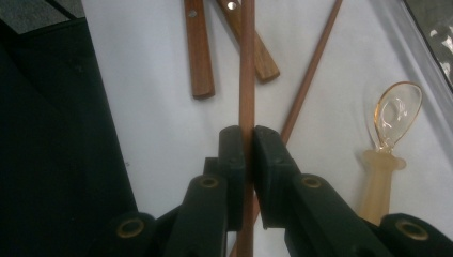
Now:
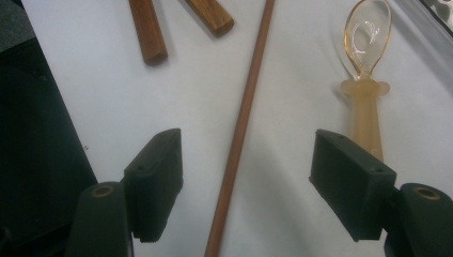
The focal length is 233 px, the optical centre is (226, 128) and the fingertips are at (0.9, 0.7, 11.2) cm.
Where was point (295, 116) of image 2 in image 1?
[318, 170]
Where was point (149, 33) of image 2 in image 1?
[201, 72]
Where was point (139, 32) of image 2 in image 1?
[192, 67]
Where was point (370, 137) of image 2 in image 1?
[380, 206]
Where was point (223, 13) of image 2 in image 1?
[272, 65]
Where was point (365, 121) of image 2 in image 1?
[379, 191]
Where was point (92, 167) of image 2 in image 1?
[131, 184]
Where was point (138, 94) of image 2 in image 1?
[181, 123]
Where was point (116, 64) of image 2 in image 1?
[165, 91]
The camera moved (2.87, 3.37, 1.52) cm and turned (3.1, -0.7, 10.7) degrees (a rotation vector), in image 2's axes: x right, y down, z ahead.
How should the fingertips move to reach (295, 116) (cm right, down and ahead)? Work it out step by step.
Match in image 1: (318, 170)
Lens distortion: small
Without the rotation = (318, 170) rotated by (-3.1, 0.7, -10.7) degrees = (330, 165)
Shift in y = 165 − 116 = 49 px
Pixels from centre = 165 − 128 = 37 px
Depth = (focal length × move down − pixels from centre × move ahead) / shift = (233 × 3.37 − 37 × 1.52) / 49 = (785.21 − 56.24) / 49 = 728.97 / 49 = 14.9 cm
Right of the camera = (x − centre x) × depth / focal length = (295 − 226) × 14.9 / 233 = 4.4 cm
Down from the camera = (y − centre y) × depth / focal length = (116 − 128) × 14.9 / 233 = -0.8 cm
From the fingertips = (right, down, depth) − fingertips = (4.4, -0.8, 14.9) − (0.9, 0.7, 11.2) = (3.5, -1.5, 3.7) cm
Between the fingers? no
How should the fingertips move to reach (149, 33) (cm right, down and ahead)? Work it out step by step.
Match in image 1: (201, 72)
Lens distortion: small
Without the rotation = (201, 72) rotated by (-3.1, 0.7, -10.7) degrees = (195, 90)
Shift in y = 90 − 33 = 57 px
Pixels from centre = 90 − 128 = -38 px
Depth = (focal length × move down − pixels from centre × move ahead) / shift = (233 × 3.37 − (-38) × 1.52) / 57 = (785.21 − (-57.76)) / 57 = 842.97 / 57 = 14.8 cm
Right of the camera = (x − centre x) × depth / focal length = (149 − 226) × 14.8 / 233 = -4.9 cm
Down from the camera = (y − centre y) × depth / focal length = (33 − 128) × 14.8 / 233 = -6.0 cm
From the fingertips = (right, down, depth) − fingertips = (-4.9, -6.0, 14.8) − (0.9, 0.7, 11.2) = (-5.8, -6.7, 3.6) cm
Between the fingers? no
